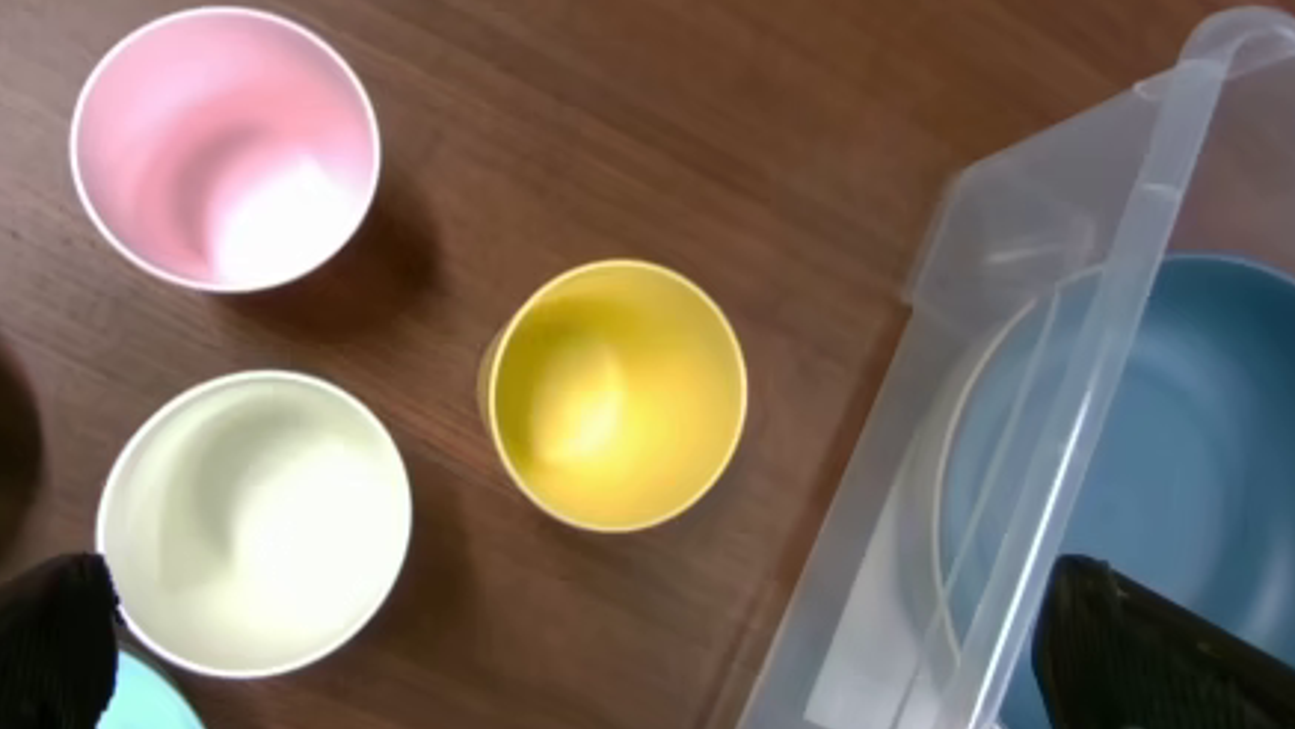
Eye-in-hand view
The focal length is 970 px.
The pink cup width in meters? A rough figure will do. Tell me briefly.
I'd estimate 0.08 m.

How much is the distance from the pink cup at (220, 146) to the container at (1263, 158) in meters? A rough figure will do. Tell me briefly.
Roughly 0.36 m.

